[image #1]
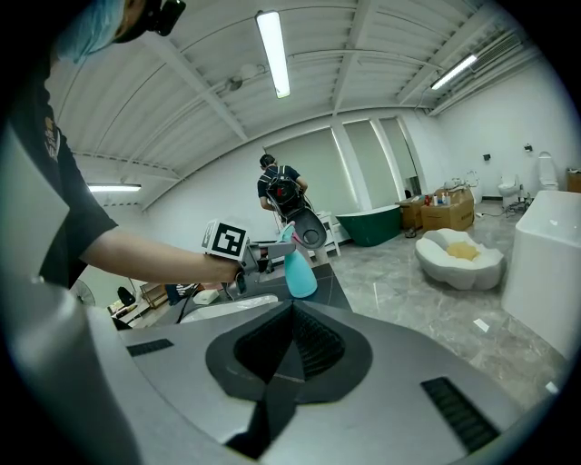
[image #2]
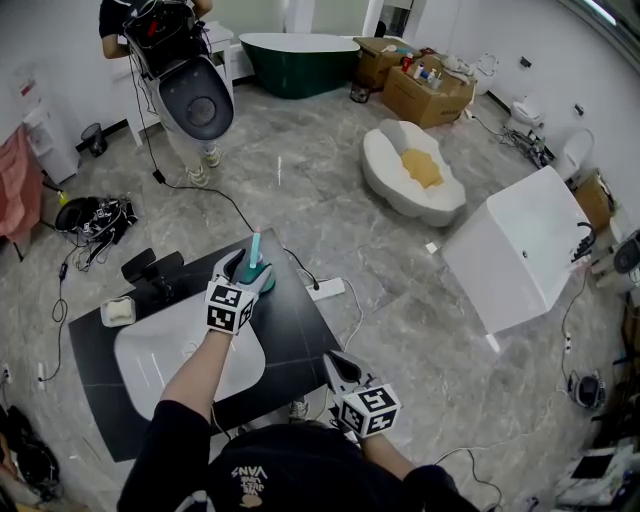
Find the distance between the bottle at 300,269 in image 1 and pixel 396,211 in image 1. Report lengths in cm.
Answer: 263 centimeters
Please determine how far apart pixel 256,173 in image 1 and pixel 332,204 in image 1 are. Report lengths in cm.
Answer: 172 centimeters
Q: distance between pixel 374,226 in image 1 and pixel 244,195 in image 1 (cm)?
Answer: 257 centimeters
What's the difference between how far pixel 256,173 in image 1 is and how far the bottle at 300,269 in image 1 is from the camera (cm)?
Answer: 232 centimeters
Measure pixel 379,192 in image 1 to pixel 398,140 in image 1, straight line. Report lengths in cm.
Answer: 150 centimeters
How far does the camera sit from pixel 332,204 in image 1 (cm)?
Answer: 279 centimeters
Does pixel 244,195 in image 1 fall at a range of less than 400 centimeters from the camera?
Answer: Yes
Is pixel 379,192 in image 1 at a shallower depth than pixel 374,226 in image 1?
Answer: No
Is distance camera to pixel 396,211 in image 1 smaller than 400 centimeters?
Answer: Yes
